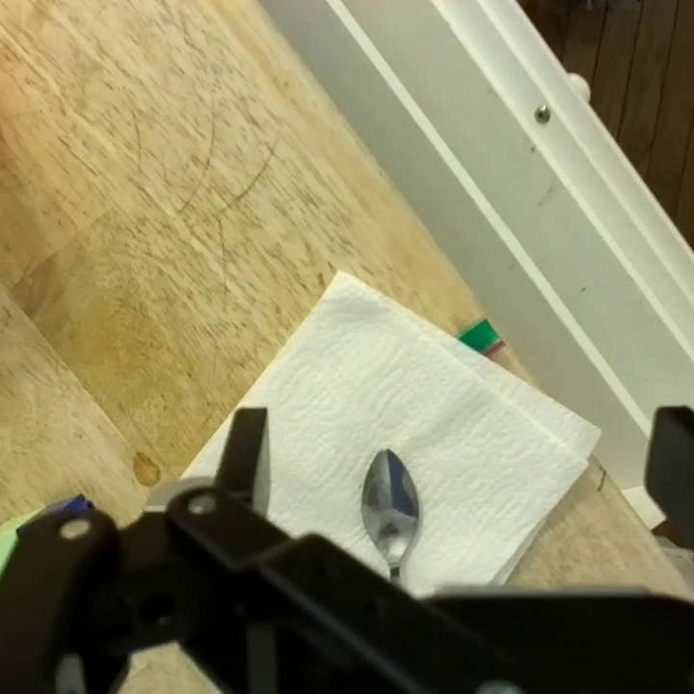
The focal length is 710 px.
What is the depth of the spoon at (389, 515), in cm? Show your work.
Physical size: about 2.7 cm
Edge pixels: (361, 519), (420, 512)
Apparent size = sqrt((420 - 361)^2 + (519 - 512)^2) = 59 px
Depth = focal length * physical size / apparent size = 710 * 2.7 / 59 = 32.5 cm
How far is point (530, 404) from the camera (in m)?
0.32
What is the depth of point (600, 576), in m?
0.33
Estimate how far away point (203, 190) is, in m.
0.32
